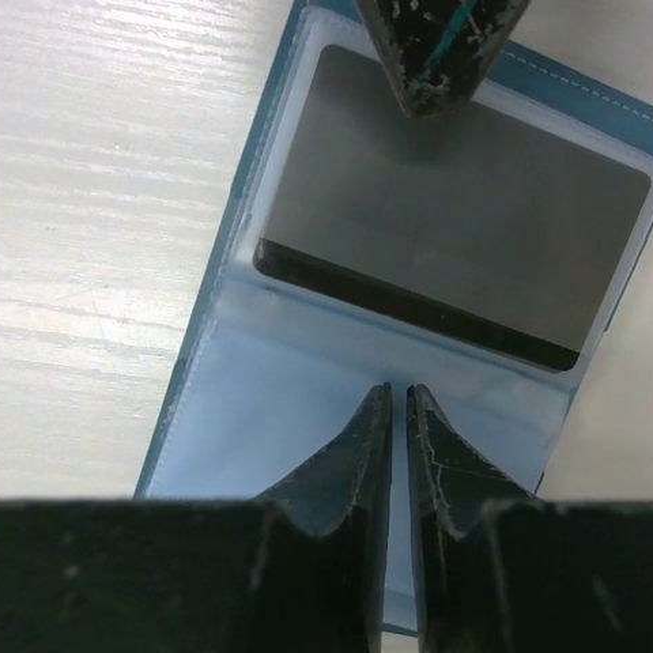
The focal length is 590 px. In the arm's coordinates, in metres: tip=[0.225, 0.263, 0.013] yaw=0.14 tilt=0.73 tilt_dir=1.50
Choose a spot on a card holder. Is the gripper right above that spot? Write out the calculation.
Card holder: at (429, 245)
Going straight down, the gripper lands at: (391, 385)
Offset right in the image ~ 0.008 m
Offset up in the image ~ 0.037 m
Image right, in the arm's axes = (cos(yaw), sin(yaw)) = (cos(0.14), sin(0.14)) = (0.990, 0.140)
Image up, in the arm's axes = (-sin(yaw), cos(yaw)) = (-0.140, 0.990)
Move = offset right * image right + offset up * image up = 0.008 * (0.990, 0.140) + 0.037 * (-0.140, 0.990) = (0.003, 0.038) m
Target = tip + move = (0.225, 0.263) + (0.003, 0.038) = (0.228, 0.301) m
Length of the move = sqrt(0.003**2 + 0.038**2) = 0.038 m
Lined up (within 0.02 m)? 0.038 >= 0.02, so no
